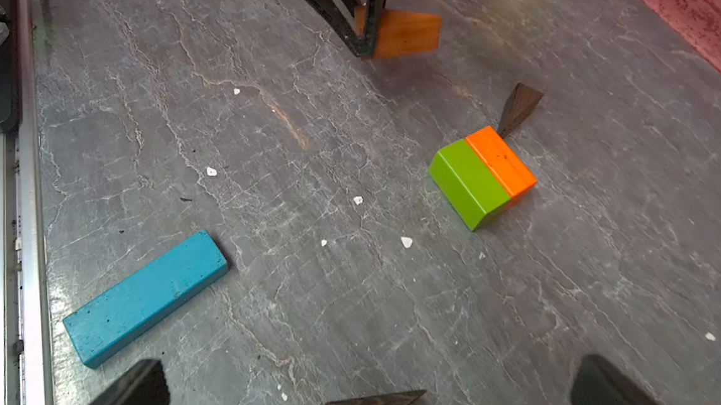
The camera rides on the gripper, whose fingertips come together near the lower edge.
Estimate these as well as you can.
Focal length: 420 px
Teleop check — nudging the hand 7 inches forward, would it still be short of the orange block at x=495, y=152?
Yes.
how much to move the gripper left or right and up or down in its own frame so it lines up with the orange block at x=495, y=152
Right by 4.1 inches, then down by 2.8 inches.
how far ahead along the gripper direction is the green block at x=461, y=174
Approx. 8.9 inches.
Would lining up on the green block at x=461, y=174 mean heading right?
Yes.
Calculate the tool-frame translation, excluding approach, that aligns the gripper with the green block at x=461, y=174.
Right by 2.9 inches, then down by 3.1 inches.
